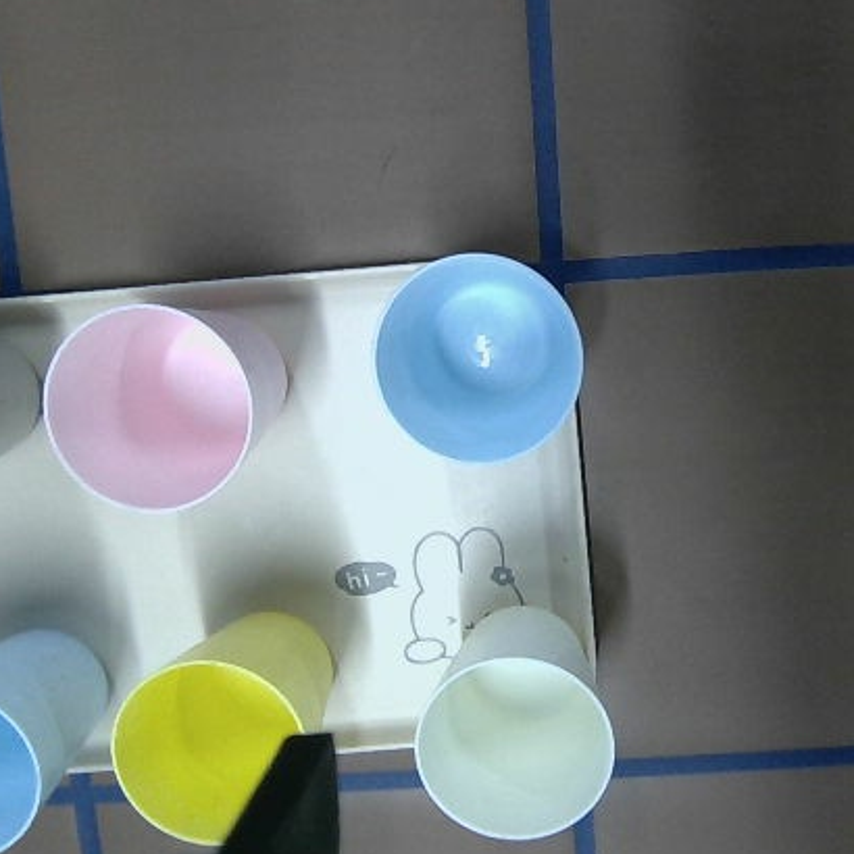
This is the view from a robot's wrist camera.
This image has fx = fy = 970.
The Euclidean distance from the gripper fingertips to the cup at [515, 744] is 28.9 cm.
